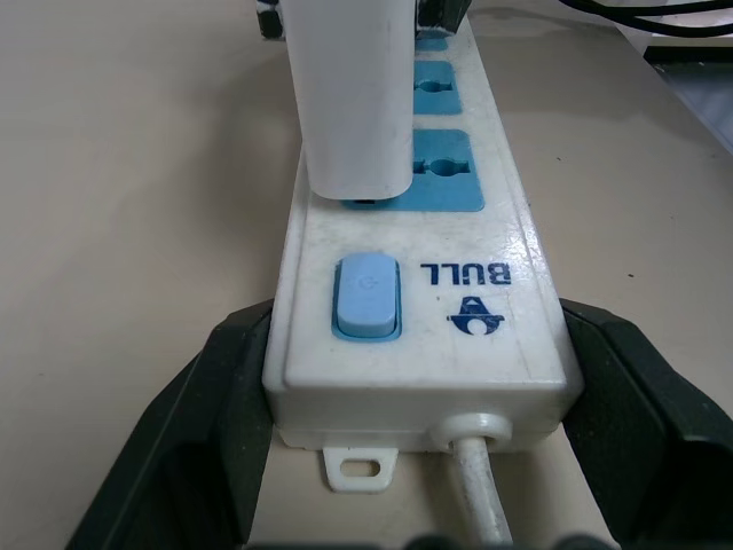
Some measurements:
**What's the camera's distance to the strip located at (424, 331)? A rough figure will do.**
Around 8 centimetres.

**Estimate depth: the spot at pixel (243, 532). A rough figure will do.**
7 centimetres.

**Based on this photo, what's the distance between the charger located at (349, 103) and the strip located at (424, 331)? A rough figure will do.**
~4 centimetres

